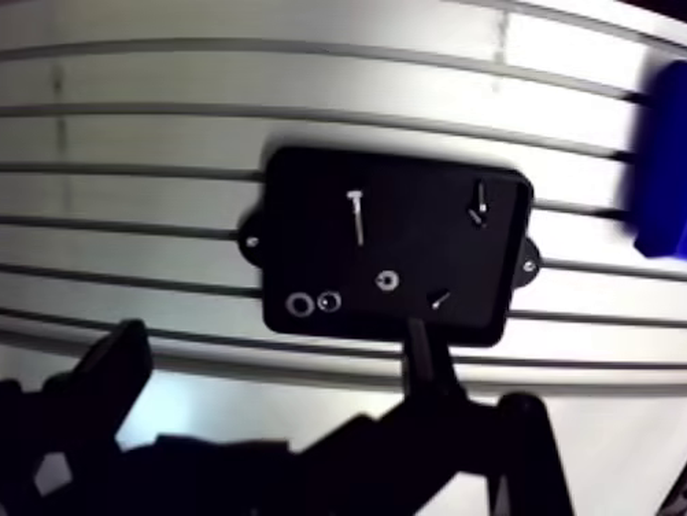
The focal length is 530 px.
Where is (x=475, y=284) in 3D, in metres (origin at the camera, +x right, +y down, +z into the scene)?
(0.107, 0.022, 0.420)

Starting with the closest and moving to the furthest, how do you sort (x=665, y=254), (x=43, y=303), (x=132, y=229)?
1. (x=665, y=254)
2. (x=132, y=229)
3. (x=43, y=303)

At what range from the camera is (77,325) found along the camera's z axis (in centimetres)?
46.1

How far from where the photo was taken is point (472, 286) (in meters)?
0.42

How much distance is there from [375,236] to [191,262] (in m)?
0.15

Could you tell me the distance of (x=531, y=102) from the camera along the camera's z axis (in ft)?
1.20

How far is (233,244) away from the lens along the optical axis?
1.374ft

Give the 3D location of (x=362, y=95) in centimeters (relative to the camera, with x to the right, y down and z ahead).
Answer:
(1.3, -11.8, 36.9)

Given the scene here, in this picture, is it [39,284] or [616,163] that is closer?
[616,163]

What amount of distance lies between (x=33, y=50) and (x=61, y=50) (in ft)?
0.10

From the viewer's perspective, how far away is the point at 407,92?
0.37 m

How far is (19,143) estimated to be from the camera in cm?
38.6

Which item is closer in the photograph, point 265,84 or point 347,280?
point 265,84

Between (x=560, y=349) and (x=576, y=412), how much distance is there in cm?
7.6

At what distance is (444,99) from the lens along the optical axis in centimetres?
36.8

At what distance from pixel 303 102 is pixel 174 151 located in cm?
10.8

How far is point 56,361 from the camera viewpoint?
0.46 metres

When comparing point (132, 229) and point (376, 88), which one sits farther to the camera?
point (132, 229)

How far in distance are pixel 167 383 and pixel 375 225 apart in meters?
0.24

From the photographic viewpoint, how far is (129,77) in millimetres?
365

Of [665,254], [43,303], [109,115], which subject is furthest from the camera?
[43,303]

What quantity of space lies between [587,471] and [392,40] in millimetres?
476

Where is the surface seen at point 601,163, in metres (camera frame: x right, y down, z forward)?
(0.206, -0.077, 0.381)
